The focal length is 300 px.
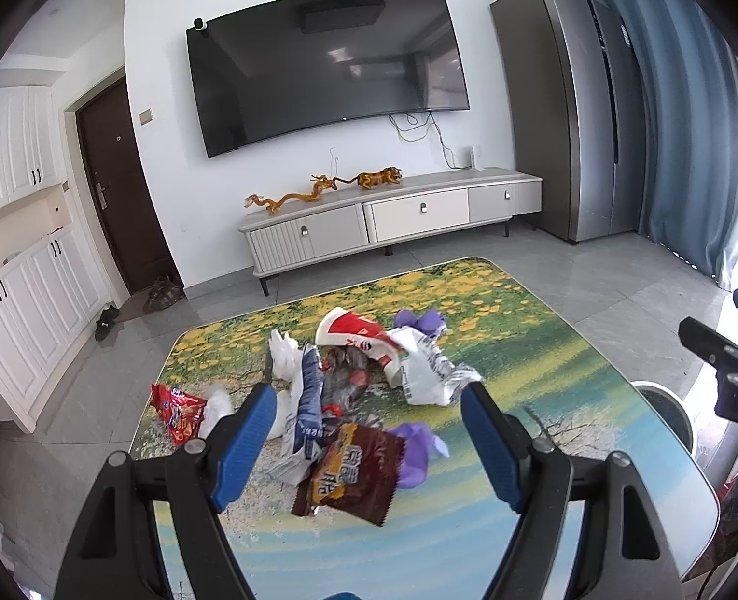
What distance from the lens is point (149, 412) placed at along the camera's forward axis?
30.9 centimetres

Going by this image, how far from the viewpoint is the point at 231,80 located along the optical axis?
112.8 centimetres

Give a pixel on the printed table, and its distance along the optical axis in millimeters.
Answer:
(542, 376), 267 millimeters

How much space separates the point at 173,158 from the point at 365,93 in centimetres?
115.6

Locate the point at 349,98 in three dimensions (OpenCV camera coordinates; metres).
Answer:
(-0.105, -1.092, 1.338)

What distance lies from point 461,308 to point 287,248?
1.210 m

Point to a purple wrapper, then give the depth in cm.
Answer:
[417,444], 15.8 cm

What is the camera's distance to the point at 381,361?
297 mm

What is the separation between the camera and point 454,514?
0.572 feet

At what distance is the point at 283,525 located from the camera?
183 mm

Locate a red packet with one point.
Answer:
(178, 413)

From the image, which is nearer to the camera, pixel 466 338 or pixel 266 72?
pixel 466 338

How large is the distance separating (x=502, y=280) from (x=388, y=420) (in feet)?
0.979

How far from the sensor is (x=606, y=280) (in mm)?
1124

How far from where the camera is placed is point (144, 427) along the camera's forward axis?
0.285 m

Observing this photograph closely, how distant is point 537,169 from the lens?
1560mm

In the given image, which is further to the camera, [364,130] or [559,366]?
[364,130]

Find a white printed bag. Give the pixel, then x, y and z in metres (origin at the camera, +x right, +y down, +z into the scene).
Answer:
(430, 372), at (0.058, 0.067, 0.267)

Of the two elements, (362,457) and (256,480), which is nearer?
(362,457)

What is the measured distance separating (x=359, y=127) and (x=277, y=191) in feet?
1.941

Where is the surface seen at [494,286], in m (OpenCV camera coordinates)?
(0.194, -0.021, 0.431)

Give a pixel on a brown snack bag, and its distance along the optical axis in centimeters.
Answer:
(354, 468), 15.8 centimeters
